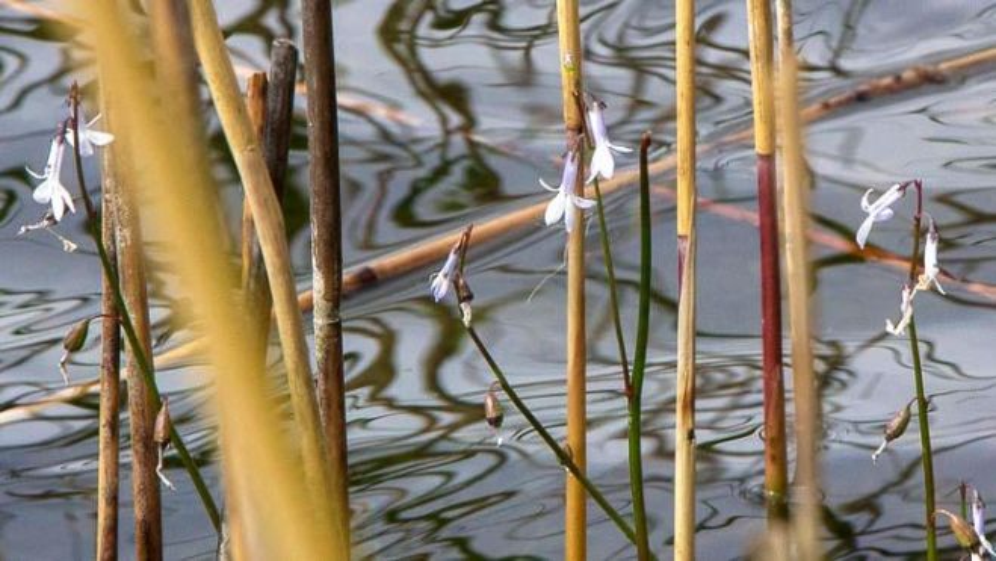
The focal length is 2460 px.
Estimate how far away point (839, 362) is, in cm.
68.4
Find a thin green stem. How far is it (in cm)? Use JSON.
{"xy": [132, 333], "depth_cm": 44.3}
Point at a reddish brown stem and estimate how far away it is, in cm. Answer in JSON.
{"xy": [770, 333], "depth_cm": 53.2}
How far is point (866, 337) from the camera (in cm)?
70.1
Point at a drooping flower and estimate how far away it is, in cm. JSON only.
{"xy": [52, 179], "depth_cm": 45.3}
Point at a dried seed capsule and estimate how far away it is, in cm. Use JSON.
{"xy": [893, 430], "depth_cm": 46.7}
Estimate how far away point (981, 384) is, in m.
0.67
